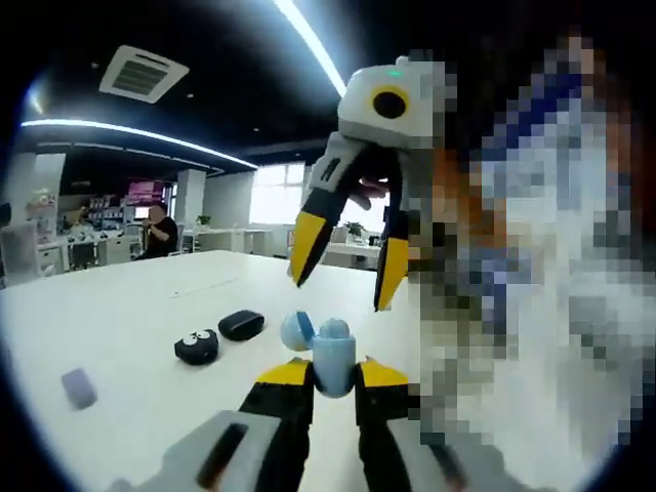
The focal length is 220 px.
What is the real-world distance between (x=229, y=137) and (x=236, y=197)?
8.260 ft

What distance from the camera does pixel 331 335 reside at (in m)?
0.106

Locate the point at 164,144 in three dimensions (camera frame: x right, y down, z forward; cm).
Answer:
(-374.0, -258.0, 316.2)

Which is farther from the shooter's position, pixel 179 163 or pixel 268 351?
pixel 179 163

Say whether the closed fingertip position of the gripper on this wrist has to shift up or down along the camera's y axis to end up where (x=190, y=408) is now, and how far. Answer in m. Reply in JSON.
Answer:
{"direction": "down", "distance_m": 0.110}

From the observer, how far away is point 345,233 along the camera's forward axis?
9.774 ft

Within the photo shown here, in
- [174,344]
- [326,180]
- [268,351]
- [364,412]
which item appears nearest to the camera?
[364,412]

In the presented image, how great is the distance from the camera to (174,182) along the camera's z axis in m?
5.343

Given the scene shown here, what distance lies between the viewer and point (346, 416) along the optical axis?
0.189 meters

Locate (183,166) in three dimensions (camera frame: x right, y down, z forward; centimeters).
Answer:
(-440.7, -277.0, 482.8)

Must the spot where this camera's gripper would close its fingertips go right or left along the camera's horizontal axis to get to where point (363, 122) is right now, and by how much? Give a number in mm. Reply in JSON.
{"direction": "right", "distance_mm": 25}

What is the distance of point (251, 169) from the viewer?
5.610m

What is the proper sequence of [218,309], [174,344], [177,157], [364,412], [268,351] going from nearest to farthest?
[364,412] < [174,344] < [268,351] < [218,309] < [177,157]

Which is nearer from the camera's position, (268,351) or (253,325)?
(268,351)

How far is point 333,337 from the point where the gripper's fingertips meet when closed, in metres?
0.023

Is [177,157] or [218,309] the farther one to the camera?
[177,157]

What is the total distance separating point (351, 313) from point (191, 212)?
6681 mm

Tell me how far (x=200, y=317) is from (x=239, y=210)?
20.152 feet

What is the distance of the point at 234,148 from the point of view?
403.9 cm

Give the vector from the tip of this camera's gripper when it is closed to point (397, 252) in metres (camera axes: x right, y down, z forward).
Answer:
(0.044, -0.055, 0.009)

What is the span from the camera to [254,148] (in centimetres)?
417.1

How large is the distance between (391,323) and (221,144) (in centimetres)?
487.5

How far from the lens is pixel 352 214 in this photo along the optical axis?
16.449ft

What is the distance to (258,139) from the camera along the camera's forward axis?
12.315 feet

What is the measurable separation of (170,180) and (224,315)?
764.7 centimetres

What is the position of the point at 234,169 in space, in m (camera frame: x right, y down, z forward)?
(-2.995, -2.746, 5.657)

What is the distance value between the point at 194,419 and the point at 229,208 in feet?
21.857
